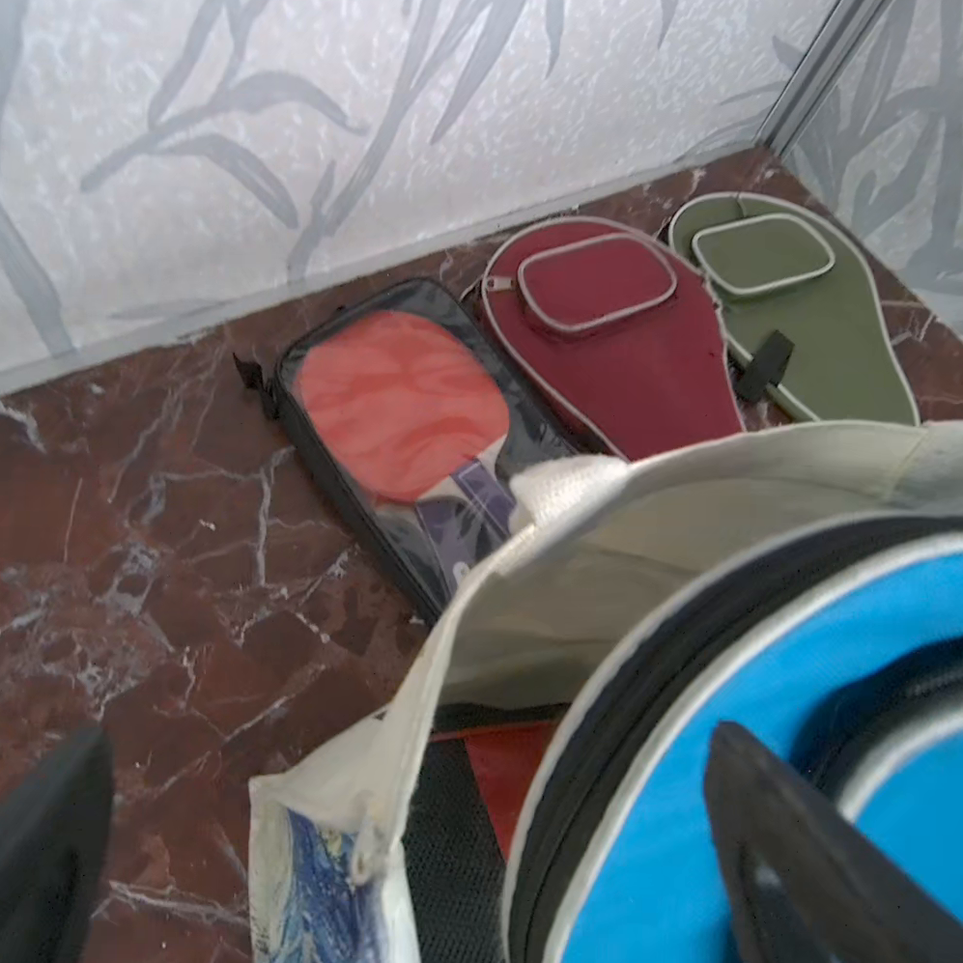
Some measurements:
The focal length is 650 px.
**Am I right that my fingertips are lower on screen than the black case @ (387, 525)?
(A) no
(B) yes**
(B)

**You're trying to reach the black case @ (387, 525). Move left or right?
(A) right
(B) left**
(B)

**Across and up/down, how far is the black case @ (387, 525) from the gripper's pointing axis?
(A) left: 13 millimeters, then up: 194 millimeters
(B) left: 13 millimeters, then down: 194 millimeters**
(B)

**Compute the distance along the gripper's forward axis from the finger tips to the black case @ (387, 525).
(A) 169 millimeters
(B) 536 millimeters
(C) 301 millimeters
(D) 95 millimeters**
(C)

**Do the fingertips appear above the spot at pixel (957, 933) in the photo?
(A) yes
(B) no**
(A)

